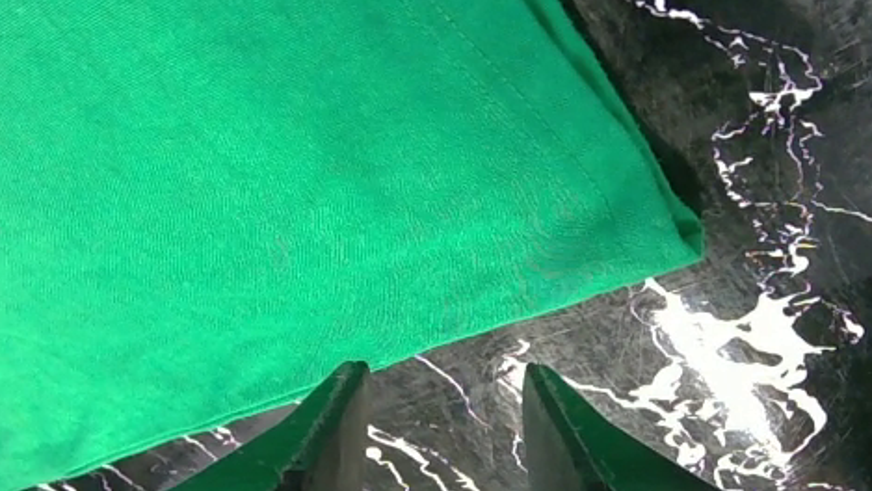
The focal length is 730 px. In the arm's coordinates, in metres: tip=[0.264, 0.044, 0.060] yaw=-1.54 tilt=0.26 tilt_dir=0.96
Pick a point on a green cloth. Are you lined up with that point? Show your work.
Green cloth: at (227, 116)
Spot straight below the gripper: (487, 232)
Error right in the picture ≈ -0.064 m
Error up in the picture ≈ 0.028 m
Picture right, in the arm's axes = (cos(yaw), sin(yaw)) = (cos(-1.54), sin(-1.54)) = (0.031, -1.000)
Picture up, in the arm's axes = (-sin(yaw), cos(yaw)) = (1.000, 0.031)
Move = error right · picture right + error up · picture up = -0.064 · (0.031, -1.000) + 0.028 · (1.000, 0.031) = (0.026, 0.065) m
Target = tip + move = (0.264, 0.044) + (0.026, 0.065) = (0.290, 0.109) m
Distance to move = √(0.026² + 0.065²) = 0.070 m
Lined up (within 0.02 m)? 0.070 ≥ 0.02, so no
